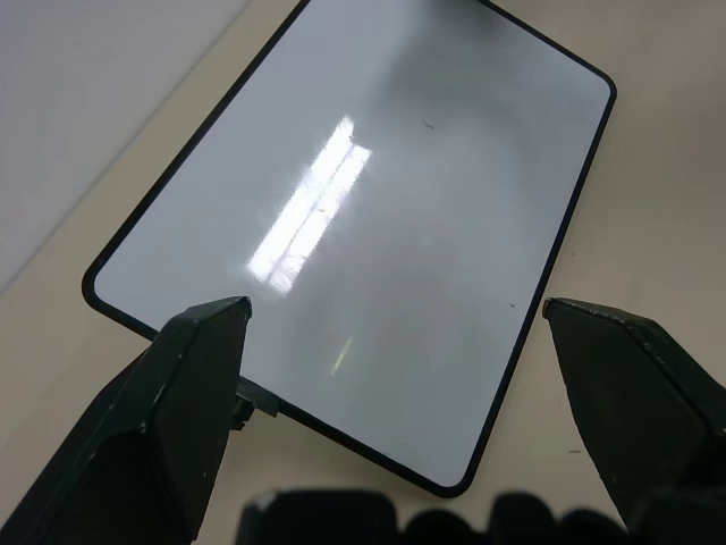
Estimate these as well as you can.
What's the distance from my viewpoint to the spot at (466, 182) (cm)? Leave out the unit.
23.3
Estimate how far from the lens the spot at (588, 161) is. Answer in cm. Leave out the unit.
25.7
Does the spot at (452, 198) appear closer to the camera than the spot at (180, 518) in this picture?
No.
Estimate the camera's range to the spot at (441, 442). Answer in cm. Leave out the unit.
18.2
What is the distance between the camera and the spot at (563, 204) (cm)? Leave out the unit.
24.3
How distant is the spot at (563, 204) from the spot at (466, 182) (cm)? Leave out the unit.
5.7
